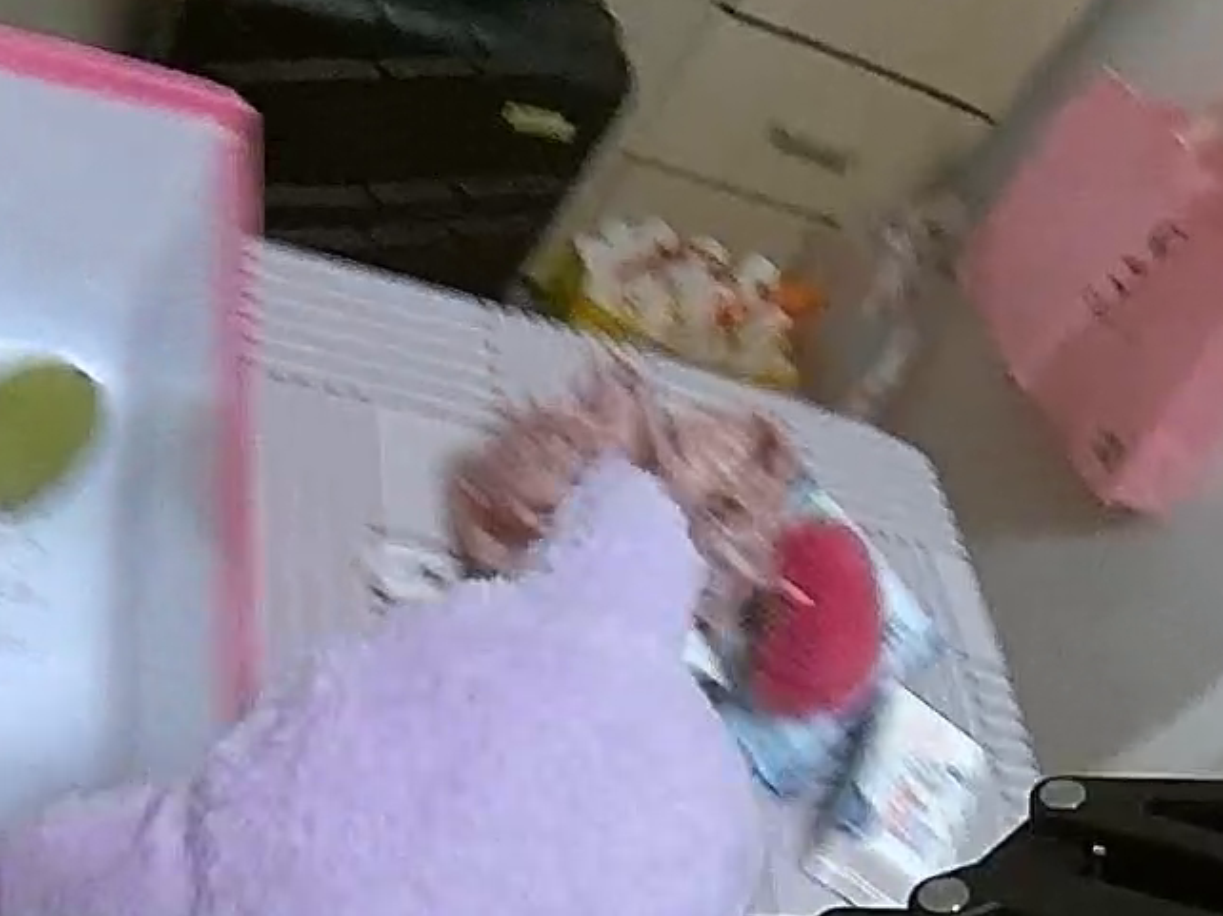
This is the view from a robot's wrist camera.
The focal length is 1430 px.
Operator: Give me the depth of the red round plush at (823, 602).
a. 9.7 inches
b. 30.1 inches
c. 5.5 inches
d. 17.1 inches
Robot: d.
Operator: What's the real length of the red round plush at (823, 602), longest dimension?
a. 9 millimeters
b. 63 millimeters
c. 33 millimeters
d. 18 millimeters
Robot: b.
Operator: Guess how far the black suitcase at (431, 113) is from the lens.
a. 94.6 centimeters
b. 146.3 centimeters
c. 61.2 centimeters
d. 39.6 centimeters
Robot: a.
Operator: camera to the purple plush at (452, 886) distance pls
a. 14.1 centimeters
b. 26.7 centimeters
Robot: a.
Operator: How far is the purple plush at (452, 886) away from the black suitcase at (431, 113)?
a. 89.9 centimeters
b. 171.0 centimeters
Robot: a.
